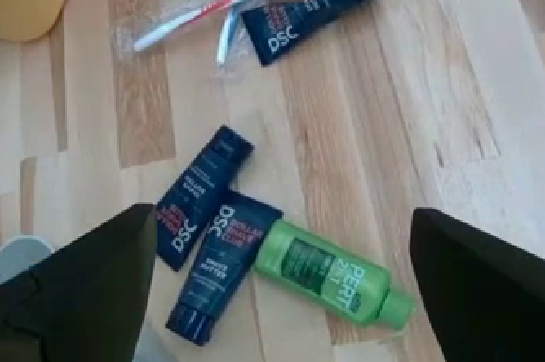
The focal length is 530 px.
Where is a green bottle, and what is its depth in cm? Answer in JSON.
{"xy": [333, 276], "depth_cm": 32.0}
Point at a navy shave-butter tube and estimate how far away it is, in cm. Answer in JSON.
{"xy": [188, 206], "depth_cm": 36.7}
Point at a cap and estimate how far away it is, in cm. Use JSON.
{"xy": [191, 323], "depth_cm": 33.1}
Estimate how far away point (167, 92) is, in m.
0.417
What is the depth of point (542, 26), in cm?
36.0
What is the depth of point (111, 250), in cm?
8.2
